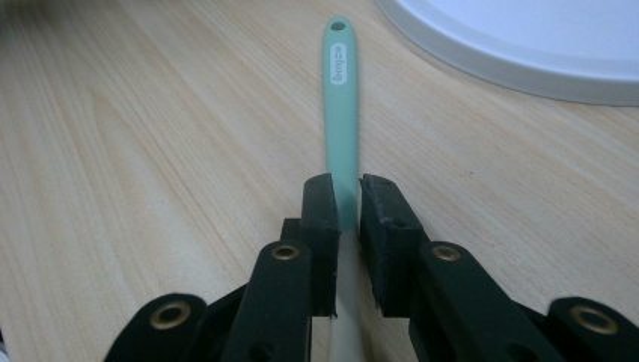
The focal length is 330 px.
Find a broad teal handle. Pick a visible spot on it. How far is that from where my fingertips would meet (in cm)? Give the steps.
Where the fingertips would meet: pixel (344, 199), depth: about 11.2 cm
Broad teal handle: pixel (339, 101), depth: about 12.2 cm
Forward = object depth - fingertip depth = 12.2 - 11.2 = 1.0 cm
Right of the fingertips: about -0.1 cm
Down from the fingertips: about -3.6 cm
Distance = sqrt(forward^2 + right^2 + down^2) = sqrt(1.0^2 + (-0.1)^2 + (-3.6)^2) = 3.7 cm
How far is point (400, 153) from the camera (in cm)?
12.6
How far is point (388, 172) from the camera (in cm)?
12.3
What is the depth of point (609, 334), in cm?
5.1
